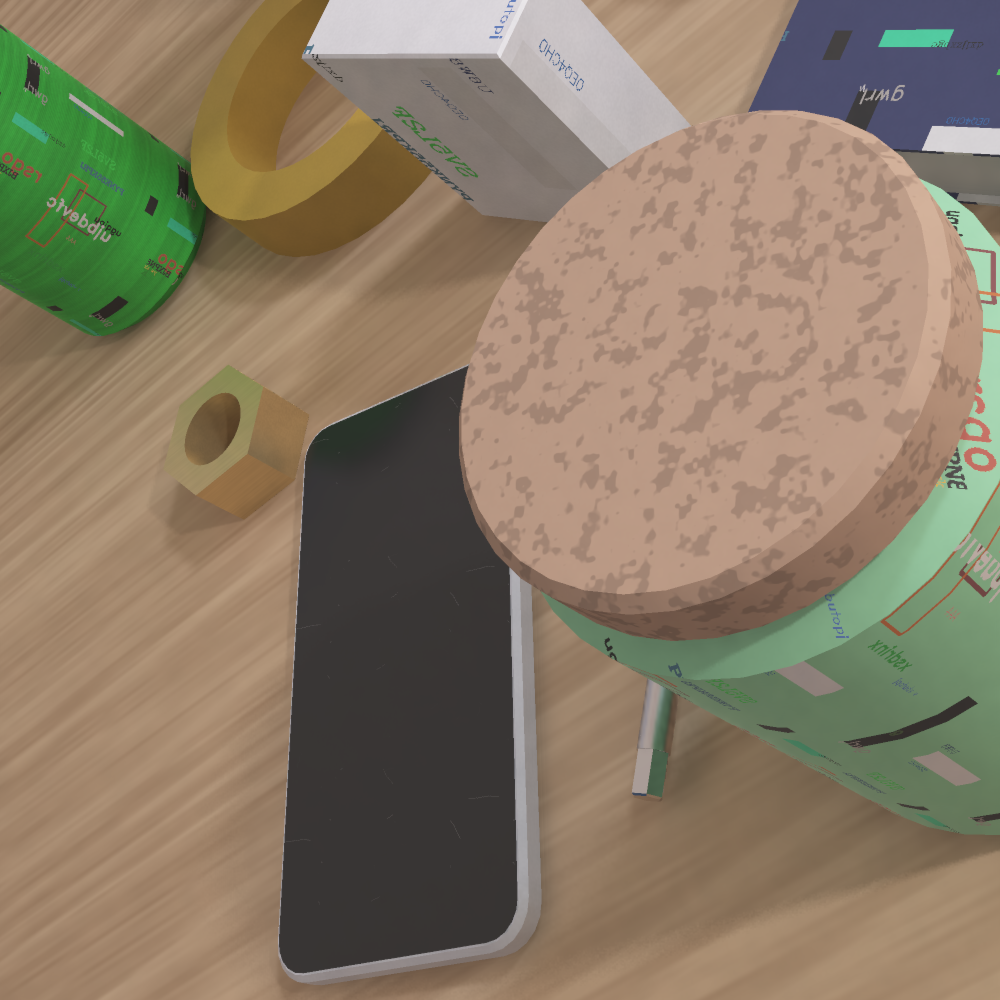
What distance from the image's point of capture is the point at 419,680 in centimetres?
35.5

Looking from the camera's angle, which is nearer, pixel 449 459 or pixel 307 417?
pixel 449 459

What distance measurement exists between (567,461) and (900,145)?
0.162 metres

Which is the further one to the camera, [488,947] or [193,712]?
[193,712]

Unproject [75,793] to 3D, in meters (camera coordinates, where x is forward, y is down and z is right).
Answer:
(0.435, 0.091, -0.132)

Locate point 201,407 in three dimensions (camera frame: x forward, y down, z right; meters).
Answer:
(0.438, -0.029, -0.093)

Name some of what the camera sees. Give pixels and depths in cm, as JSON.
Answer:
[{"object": "box", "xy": [495, 93], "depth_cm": 33.3}, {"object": "jar", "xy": [765, 448], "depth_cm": 17.1}]

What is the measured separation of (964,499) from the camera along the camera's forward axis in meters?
0.173

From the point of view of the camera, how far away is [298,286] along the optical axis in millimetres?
466

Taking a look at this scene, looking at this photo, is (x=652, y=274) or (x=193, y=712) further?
(x=193, y=712)

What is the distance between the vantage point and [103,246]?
18.98 inches

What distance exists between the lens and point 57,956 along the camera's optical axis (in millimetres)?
411

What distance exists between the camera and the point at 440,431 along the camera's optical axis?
385mm

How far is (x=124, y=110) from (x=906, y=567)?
497 millimetres

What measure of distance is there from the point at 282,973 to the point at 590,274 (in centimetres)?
22.8

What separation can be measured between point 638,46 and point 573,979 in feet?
0.853

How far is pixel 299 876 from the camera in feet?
1.161

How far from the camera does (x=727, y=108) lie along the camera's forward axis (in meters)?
0.378
